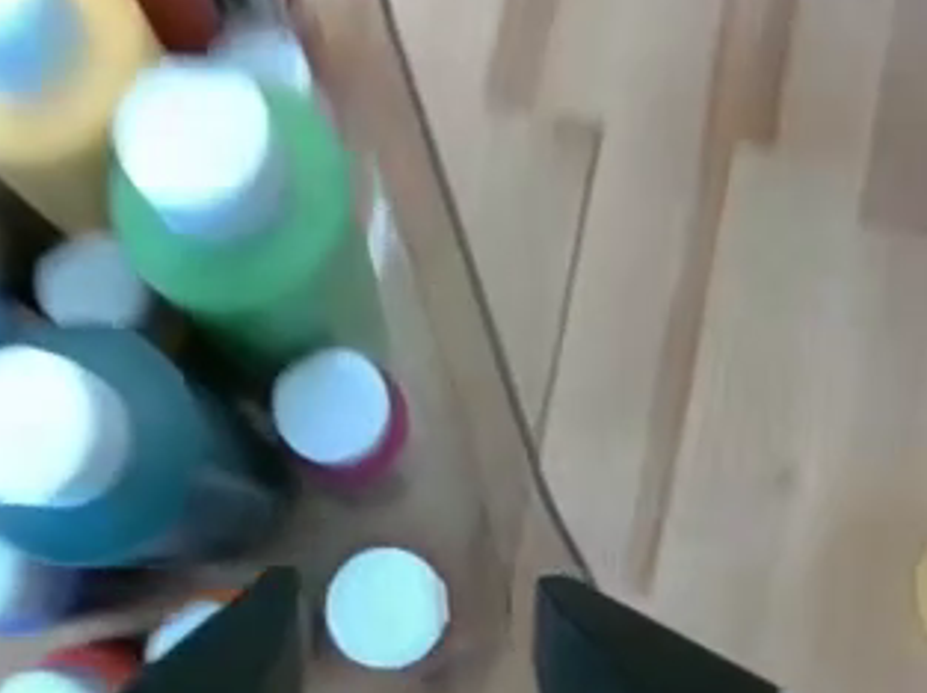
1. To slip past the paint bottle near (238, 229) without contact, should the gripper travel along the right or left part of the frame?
right
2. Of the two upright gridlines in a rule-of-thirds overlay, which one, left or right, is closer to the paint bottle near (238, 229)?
left
